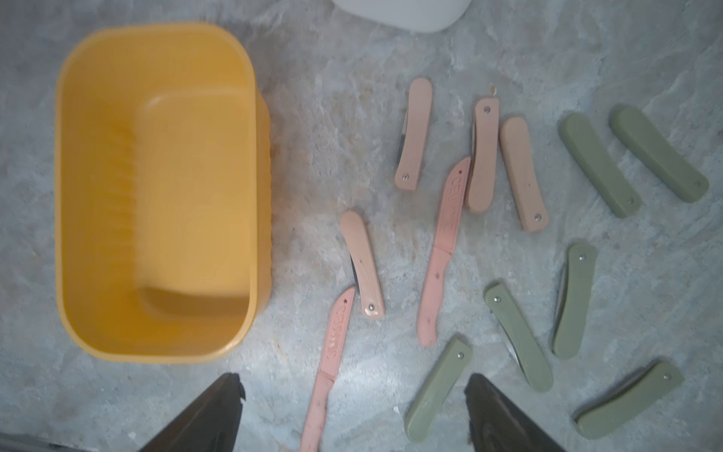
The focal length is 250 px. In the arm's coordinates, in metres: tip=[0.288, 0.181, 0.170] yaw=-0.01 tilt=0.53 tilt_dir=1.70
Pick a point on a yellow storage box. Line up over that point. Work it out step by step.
Yellow storage box: pixel (156, 351)
Going straight down, the gripper lands at: (366, 302)
Error right in the picture ≈ -0.172 m
Error up in the picture ≈ -0.033 m
Picture right, in the arm's axes = (cos(yaw), sin(yaw)) = (cos(-0.01), sin(-0.01)) = (1.000, -0.010)
Picture up, in the arm's axes = (-sin(yaw), cos(yaw)) = (0.010, 1.000)
Move = error right × picture right + error up × picture up = -0.172 × (1.000, -0.010) + (-0.033) × (0.010, 1.000) = (-0.172, -0.031) m
Goal = tip + move = (0.288, 0.181) + (-0.172, -0.031) = (0.116, 0.150) m
Distance to move = √((-0.172)² + (-0.031)²) = 0.175 m
Lined up to begin with (within 0.02 m)? 0.175 ≥ 0.02, so no
